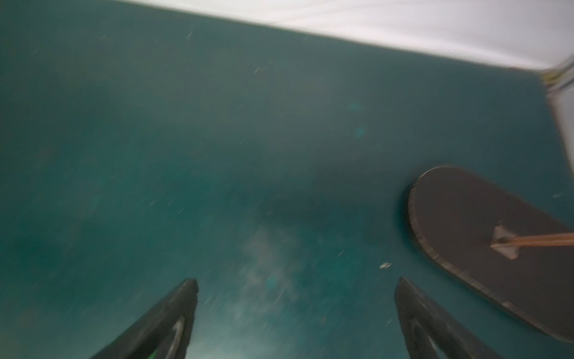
please estimate depth for the spot at pixel x=291, y=123
30.6 cm
Which sits in front relative to the camera, the spot at pixel x=134, y=341 or the spot at pixel x=462, y=215?
the spot at pixel x=134, y=341
how far apart the spot at pixel x=491, y=212 and the spot at pixel x=425, y=197
7.7 cm
How far away from the viewer does the spot at pixel x=491, y=212 sit?
24.1 cm
checking depth order, the spot at pixel x=408, y=303 or the spot at pixel x=176, y=222 nearer the camera?
the spot at pixel x=408, y=303
Does the spot at pixel x=425, y=197 sit beyond the 40 cm mark from the camera?
no
